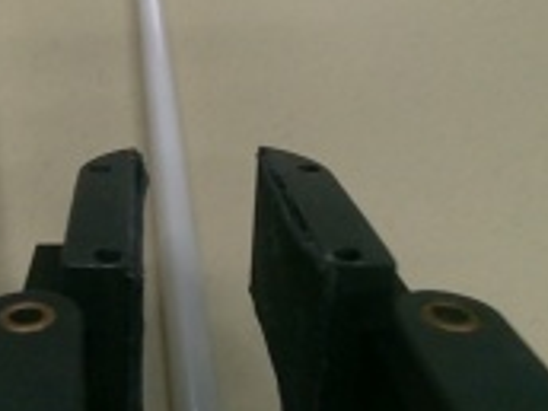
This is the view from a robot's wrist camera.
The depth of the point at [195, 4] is 16.2cm.
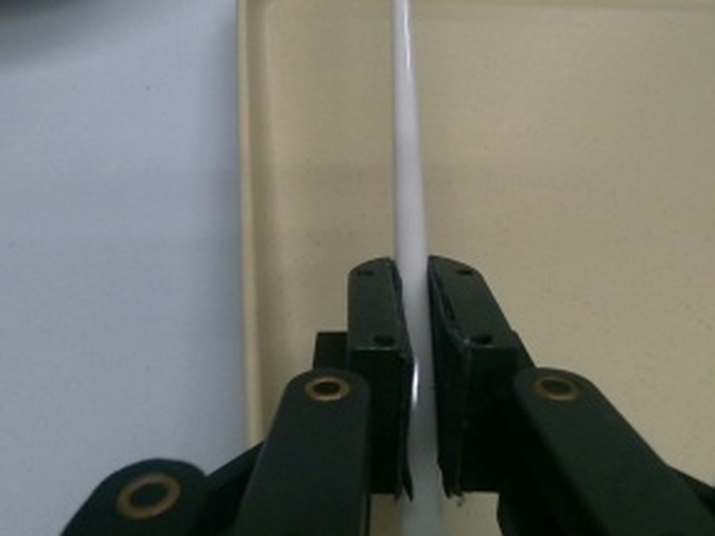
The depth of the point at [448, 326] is 8.4cm.
